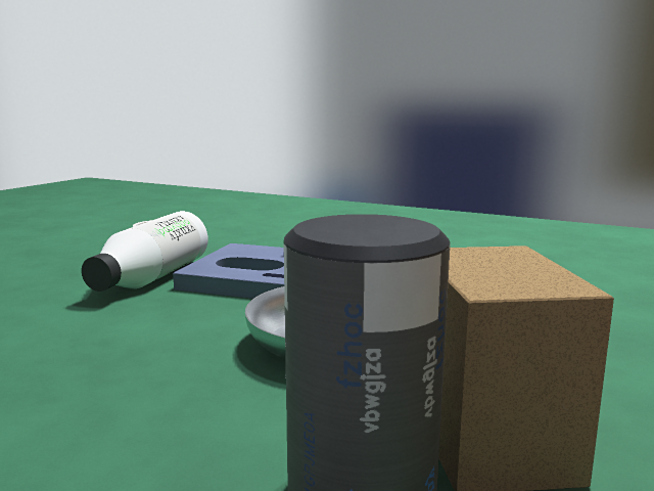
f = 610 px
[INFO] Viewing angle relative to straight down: 76 deg
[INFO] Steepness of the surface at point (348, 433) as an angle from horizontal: 90 deg
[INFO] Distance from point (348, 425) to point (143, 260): 13.8 inches
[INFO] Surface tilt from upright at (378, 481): 0 deg
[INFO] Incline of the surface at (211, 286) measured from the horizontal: 90 deg
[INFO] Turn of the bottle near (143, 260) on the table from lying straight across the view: 73 deg
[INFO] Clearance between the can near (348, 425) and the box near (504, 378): 0.3 inches
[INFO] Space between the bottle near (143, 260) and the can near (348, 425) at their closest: 10.9 inches
